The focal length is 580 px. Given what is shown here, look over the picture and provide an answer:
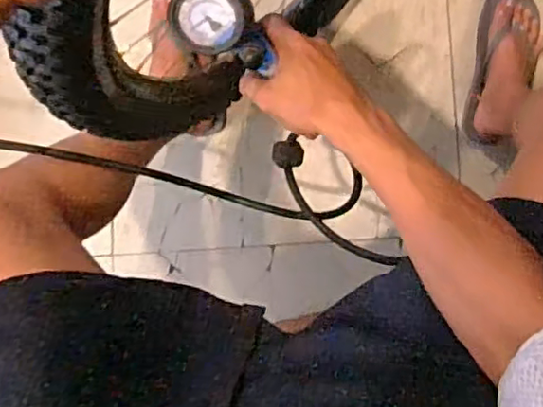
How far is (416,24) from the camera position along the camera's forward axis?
0.950 metres

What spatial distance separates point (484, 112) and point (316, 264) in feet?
1.245

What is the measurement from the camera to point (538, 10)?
87.7cm

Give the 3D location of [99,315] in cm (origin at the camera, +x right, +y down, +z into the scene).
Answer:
(-13.8, 8.9, 59.7)

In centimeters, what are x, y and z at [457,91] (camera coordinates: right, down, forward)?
(31.5, -18.9, 93.1)

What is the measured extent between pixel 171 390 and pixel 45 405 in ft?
0.303

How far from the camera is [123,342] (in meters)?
0.596

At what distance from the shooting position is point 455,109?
3.037ft

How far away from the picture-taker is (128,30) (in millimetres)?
584

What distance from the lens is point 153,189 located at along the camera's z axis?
1.096 meters

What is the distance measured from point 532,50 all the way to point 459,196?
60.4 cm

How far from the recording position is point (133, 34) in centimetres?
59.3

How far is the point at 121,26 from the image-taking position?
22.53 inches

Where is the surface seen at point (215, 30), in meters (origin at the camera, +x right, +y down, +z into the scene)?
(-0.043, -0.144, 0.484)

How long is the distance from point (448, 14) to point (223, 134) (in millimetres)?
446

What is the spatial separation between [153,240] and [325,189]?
0.299 metres

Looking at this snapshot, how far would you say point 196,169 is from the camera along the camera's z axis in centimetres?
107.2
